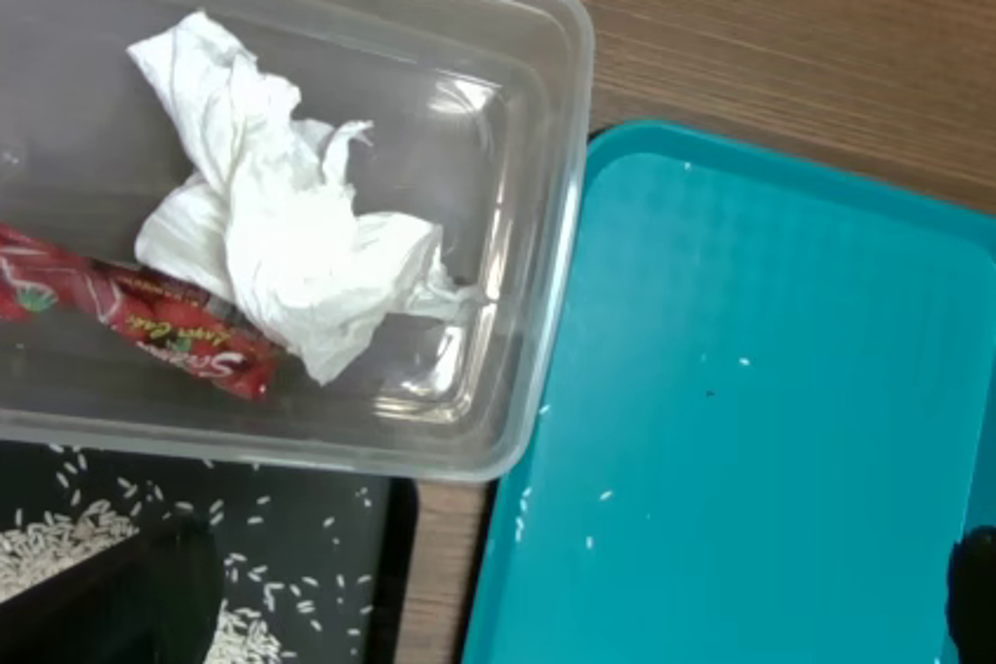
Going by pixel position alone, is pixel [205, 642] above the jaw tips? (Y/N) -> N.
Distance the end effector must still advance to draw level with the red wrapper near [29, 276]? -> Approximately 200 mm.
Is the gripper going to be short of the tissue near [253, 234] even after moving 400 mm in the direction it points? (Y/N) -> N
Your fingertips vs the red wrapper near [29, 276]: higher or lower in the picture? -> Lower.
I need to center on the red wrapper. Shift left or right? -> left
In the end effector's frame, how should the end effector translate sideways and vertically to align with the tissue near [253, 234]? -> 133 mm left, 41 mm down.
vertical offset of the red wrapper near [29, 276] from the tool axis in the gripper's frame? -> 56 mm down.
